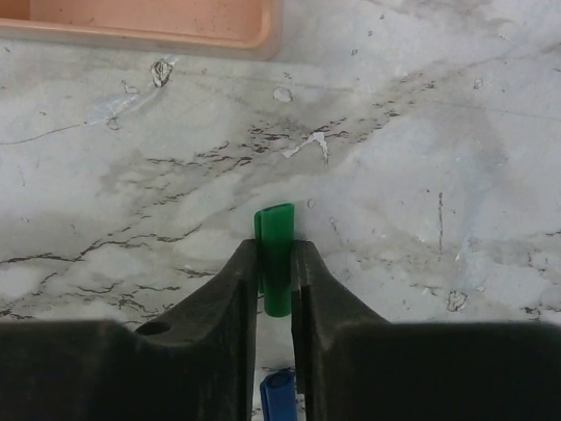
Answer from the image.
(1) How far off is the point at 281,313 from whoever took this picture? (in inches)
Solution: 6.2 inches
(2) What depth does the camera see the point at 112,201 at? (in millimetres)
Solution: 151 millimetres
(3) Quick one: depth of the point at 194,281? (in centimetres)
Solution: 15.9 centimetres
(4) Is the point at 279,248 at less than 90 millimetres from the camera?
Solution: no
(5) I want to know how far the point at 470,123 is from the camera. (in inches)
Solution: 5.4 inches
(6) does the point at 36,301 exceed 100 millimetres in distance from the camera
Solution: yes
